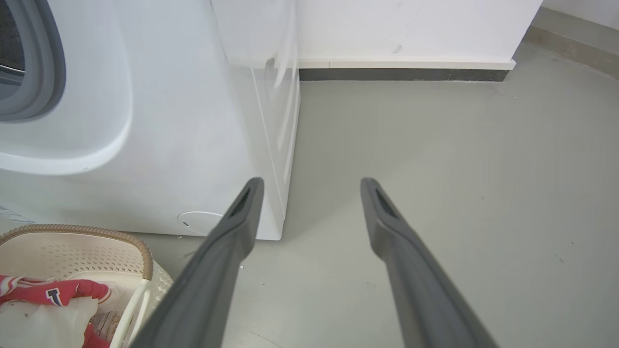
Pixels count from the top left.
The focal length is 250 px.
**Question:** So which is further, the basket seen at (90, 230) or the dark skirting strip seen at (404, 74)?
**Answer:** The dark skirting strip.

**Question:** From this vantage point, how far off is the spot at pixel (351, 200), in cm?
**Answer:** Roughly 55.3 centimeters.

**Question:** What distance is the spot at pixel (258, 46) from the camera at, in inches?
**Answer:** Roughly 10.8 inches.

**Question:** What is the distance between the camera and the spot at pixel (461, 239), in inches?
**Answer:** Roughly 19.2 inches.

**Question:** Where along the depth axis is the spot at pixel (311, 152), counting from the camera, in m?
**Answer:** Roughly 0.646 meters.

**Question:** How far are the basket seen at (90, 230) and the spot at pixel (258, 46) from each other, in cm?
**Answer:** Roughly 36.6 centimeters.

